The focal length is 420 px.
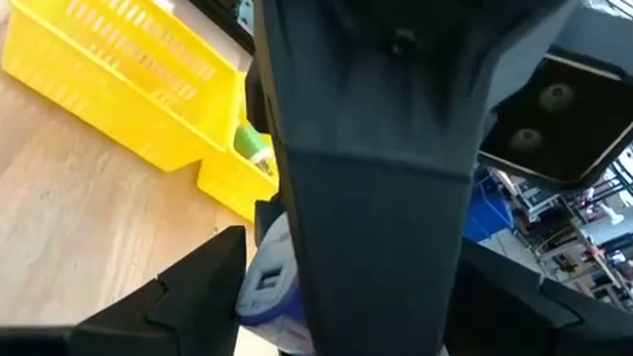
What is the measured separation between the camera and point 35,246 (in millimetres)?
208

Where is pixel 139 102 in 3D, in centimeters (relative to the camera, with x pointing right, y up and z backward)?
(-11.2, 4.7, -25.7)

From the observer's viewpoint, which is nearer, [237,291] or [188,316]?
[188,316]

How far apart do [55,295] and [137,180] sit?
9.9 cm

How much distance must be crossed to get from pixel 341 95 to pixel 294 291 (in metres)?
0.04

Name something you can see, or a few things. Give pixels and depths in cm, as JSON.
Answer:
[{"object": "stick", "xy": [268, 284], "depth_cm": 8.4}]

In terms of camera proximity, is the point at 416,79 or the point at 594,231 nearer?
the point at 416,79

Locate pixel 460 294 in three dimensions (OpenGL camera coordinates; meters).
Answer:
(0.029, -0.023, -0.086)

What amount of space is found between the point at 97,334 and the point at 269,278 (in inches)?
1.85

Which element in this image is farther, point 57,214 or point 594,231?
point 594,231

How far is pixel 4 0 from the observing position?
271 mm

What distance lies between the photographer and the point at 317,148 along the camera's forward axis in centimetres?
6.0

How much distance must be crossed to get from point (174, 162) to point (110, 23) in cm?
13.0

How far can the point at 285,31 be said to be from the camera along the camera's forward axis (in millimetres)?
64

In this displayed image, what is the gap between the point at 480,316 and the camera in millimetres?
80

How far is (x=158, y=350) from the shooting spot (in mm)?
54

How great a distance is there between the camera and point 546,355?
63 mm

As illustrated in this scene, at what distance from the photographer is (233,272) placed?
0.09m
